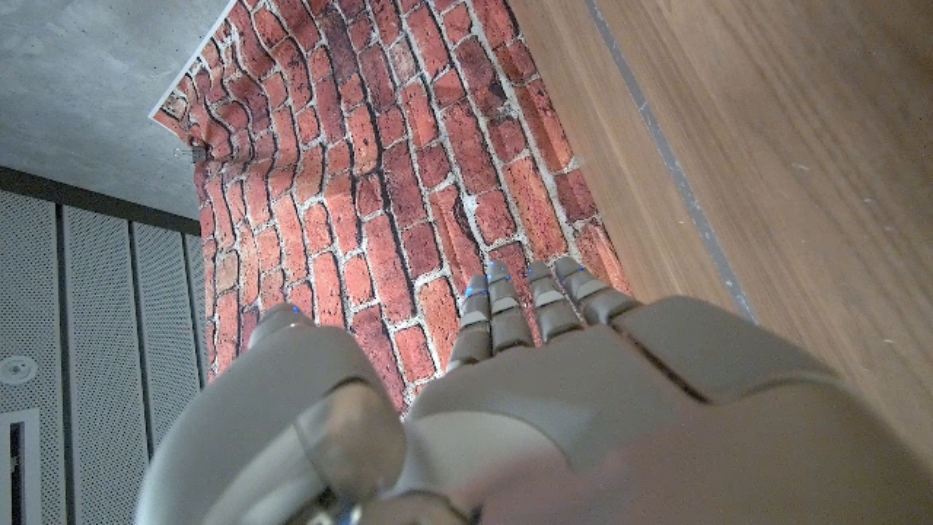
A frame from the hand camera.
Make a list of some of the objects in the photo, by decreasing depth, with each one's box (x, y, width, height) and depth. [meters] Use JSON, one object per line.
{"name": "grey perforated panel", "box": [185, 235, 23, 146], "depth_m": 1.484}
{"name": "grey perforated panel", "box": [133, 223, 67, 223], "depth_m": 1.267}
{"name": "grey perforated panel", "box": [64, 207, 83, 317], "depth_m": 1.056}
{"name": "red brick-print backdrop", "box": [156, 0, 471, 410], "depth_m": 0.675}

